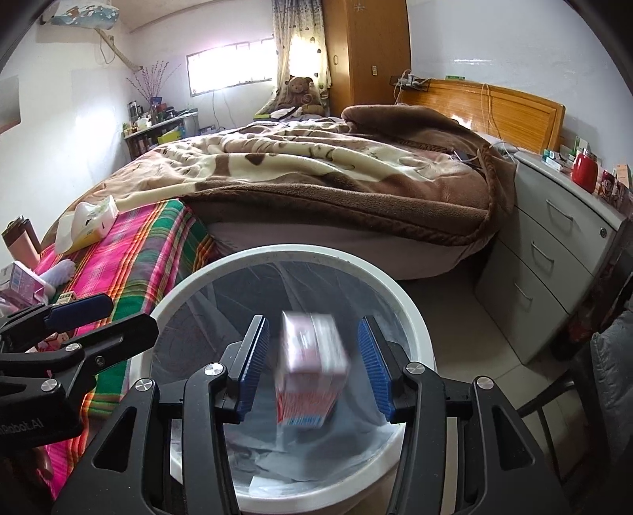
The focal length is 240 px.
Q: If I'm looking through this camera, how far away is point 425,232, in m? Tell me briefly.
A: 0.491m from the camera.
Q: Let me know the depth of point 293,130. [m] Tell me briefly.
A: 0.901m from the camera.
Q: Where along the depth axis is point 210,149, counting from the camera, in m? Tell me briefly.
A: Maybe 1.002m.
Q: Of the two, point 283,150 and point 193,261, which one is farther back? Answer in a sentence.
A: The farther one is point 283,150.
